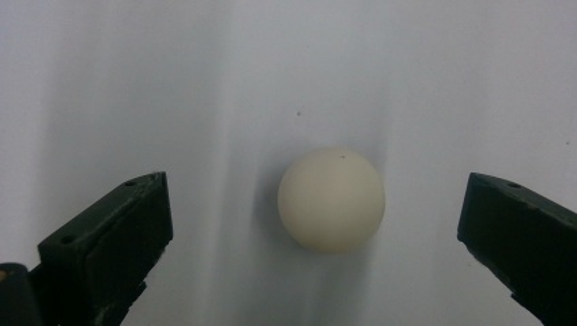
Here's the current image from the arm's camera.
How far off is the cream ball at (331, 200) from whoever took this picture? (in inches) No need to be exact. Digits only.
4
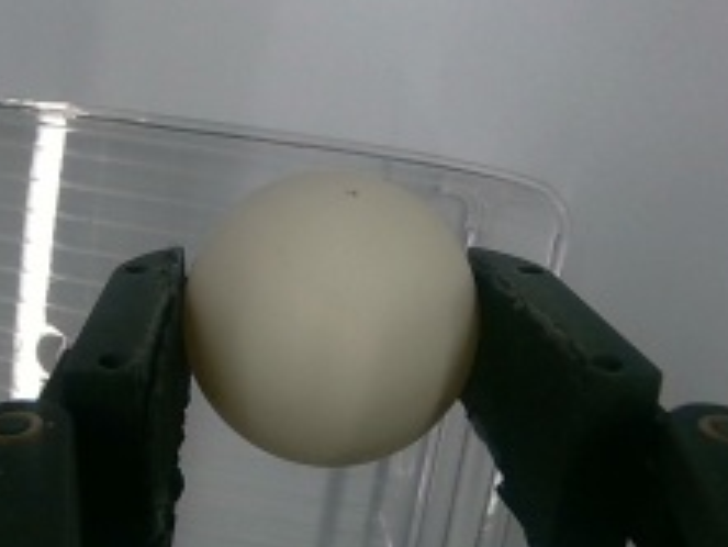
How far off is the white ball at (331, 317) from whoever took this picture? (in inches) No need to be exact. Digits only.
3
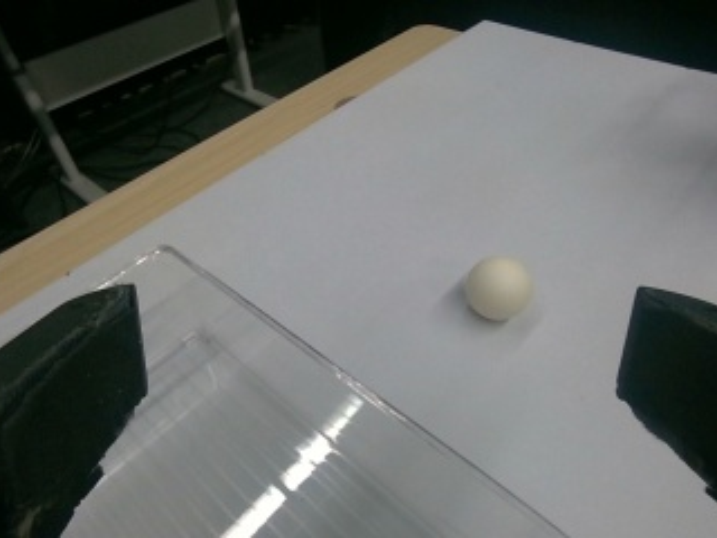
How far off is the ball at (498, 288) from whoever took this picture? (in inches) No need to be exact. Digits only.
12
